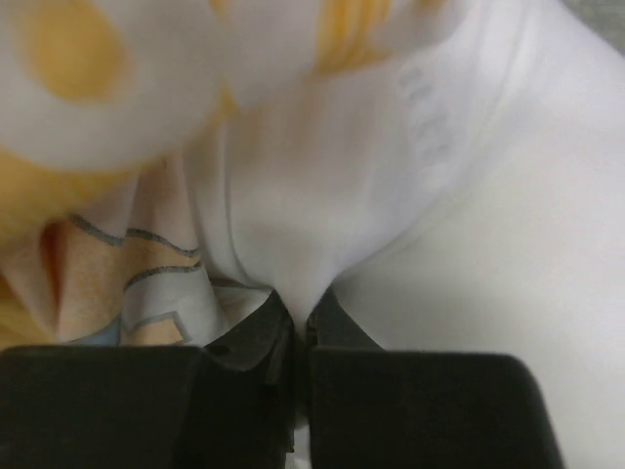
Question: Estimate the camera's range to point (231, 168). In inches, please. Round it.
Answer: 5 in

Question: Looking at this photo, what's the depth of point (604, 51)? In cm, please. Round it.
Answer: 15 cm

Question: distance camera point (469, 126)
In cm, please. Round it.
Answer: 14 cm

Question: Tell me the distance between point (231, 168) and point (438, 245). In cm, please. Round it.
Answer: 8 cm

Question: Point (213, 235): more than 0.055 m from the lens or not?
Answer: yep

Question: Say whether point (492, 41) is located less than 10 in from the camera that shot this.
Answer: yep

